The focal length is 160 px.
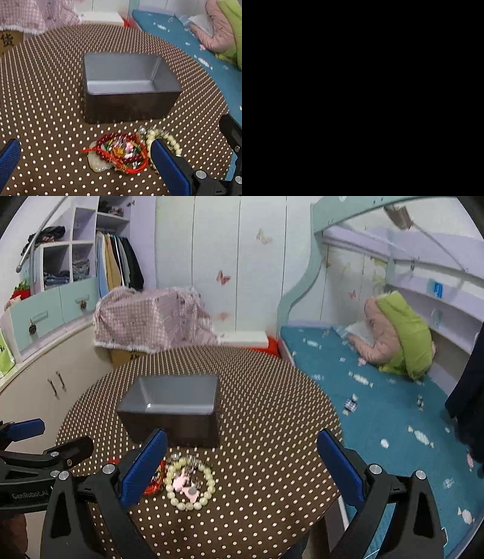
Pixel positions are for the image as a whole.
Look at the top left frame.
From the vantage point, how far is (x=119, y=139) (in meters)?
0.22

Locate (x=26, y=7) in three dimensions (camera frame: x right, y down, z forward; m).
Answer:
(-0.497, -0.513, 0.679)

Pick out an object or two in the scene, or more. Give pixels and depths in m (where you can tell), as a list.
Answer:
- round dotted table (39, 115): 0.231 m
- red bead bracelet (119, 154)
- box (0, 43): 0.822 m
- empty grey metal tin (128, 89)
- cream pearl bracelet (170, 141)

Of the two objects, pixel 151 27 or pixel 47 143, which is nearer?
pixel 47 143

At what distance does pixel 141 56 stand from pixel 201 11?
6.209ft

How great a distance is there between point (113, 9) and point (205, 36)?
951mm

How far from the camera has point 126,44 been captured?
0.43 m

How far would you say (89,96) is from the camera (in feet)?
0.64

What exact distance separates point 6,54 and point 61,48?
14.6cm

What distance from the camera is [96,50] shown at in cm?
38.4

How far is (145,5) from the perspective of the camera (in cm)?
150.1

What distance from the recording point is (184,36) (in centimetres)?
129.3

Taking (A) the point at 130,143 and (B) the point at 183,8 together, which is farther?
(B) the point at 183,8

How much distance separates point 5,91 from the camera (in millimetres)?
247

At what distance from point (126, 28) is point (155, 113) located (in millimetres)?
355

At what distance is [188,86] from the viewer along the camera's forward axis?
353mm

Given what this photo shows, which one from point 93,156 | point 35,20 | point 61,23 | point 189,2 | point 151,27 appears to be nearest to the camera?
point 93,156

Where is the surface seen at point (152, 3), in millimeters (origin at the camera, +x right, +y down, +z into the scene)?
(381, -988, 1489)
